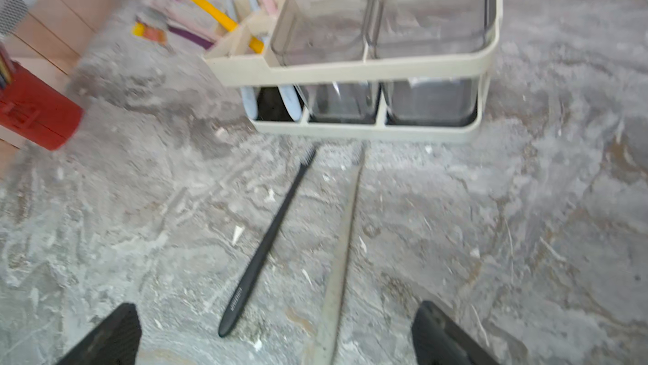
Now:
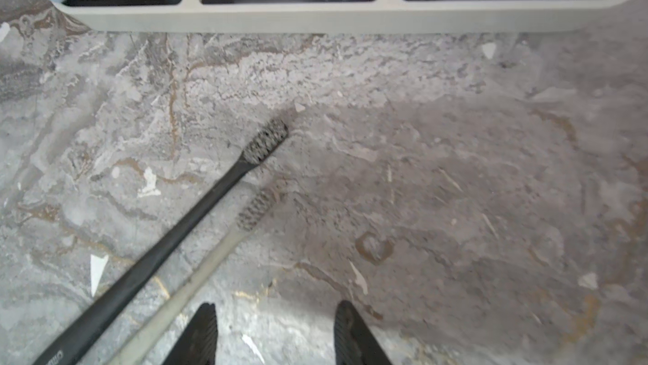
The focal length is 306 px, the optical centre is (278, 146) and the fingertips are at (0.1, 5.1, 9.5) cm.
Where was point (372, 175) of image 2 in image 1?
[372, 198]
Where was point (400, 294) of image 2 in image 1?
[382, 253]
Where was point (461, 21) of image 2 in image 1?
[412, 135]
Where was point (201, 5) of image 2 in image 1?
[307, 124]
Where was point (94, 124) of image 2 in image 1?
[251, 169]
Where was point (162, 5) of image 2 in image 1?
[291, 123]
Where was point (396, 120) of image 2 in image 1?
[386, 175]
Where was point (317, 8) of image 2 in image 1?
[352, 127]
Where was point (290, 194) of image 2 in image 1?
[334, 204]
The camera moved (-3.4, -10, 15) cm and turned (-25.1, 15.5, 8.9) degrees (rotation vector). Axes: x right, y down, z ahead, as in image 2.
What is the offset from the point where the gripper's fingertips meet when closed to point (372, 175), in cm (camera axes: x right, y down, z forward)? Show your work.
In image 1: (372, 198)
Lens distortion: small
With the camera's turn undone = (372, 198) rotated by (25.1, -15.5, -8.9) degrees = (283, 53)
Shift in y = 53 - 175 = -122 px
Pixels from centre = 53 - 146 = -93 px
Depth = (focal length × move down - pixels from centre × move ahead) / shift = (306 × (-10) - (-93) × 15) / (-122) = (-3060 - (-1395)) / (-122) = -1665 / (-122) = 13.6 cm
Right of the camera = (x - centre x) × depth / focal length = (372 - 278) × 13.6 / 306 = 4.2 cm
Down from the camera = (y - centre y) × depth / focal length = (175 - 146) × 13.6 / 306 = 1.3 cm
From the fingertips = (right, down, depth) - fingertips = (4.2, 1.3, 13.6) - (0.1, 5.1, 9.5) = (4.1, -3.8, 4.1) cm
Between the fingers? no
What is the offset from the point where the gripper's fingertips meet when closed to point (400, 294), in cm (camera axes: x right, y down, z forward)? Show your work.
In image 1: (382, 253)
Lens distortion: small
With the camera's turn undone = (382, 253) rotated by (25.1, -15.5, -8.9) degrees = (296, 103)
Shift in y = 103 - 294 = -191 px
Pixels from centre = 103 - 146 = -43 px
Depth = (focal length × move down - pixels from centre × move ahead) / shift = (306 × (-10) - (-43) × 15) / (-191) = (-3060 - (-645)) / (-191) = -2415 / (-191) = 12.6 cm
Right of the camera ≈ 5.1 cm
Down from the camera ≈ 5.7 cm
From the fingertips = (right, down, depth) - fingertips = (5.1, 5.7, 12.6) - (0.1, 5.1, 9.5) = (5.0, 0.6, 3.1) cm
Between the fingers? no
